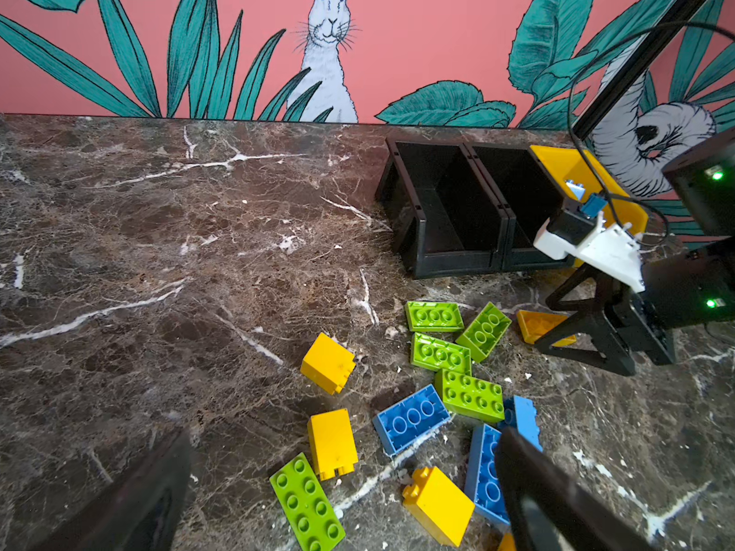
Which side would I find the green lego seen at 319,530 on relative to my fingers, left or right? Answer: left
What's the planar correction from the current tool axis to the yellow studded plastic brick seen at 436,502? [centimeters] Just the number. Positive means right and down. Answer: (+7.7, +17.4)
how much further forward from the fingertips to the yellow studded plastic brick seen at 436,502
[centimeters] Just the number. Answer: 7.8
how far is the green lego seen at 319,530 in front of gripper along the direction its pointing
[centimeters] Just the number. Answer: 6.6
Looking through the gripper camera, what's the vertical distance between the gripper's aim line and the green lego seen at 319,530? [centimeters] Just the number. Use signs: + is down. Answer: +18.4
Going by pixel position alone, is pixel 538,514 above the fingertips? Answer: no
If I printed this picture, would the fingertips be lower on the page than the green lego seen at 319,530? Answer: no
